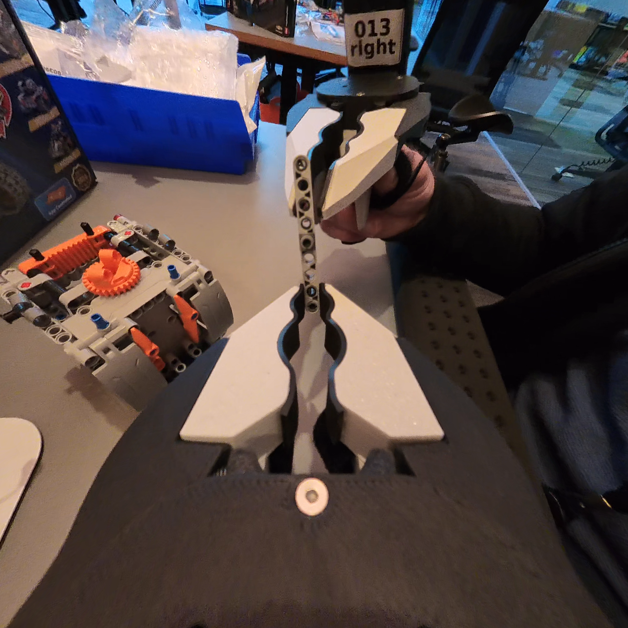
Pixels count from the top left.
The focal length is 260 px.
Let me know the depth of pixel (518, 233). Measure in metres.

approx. 0.308 m

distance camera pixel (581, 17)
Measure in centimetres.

approx. 257.8 cm

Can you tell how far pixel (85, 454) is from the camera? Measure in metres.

approx. 0.190 m

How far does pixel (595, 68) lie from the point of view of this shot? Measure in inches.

approx. 119.9 in

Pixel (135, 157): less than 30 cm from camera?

no

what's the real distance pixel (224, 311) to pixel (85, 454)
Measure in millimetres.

approx. 142 mm

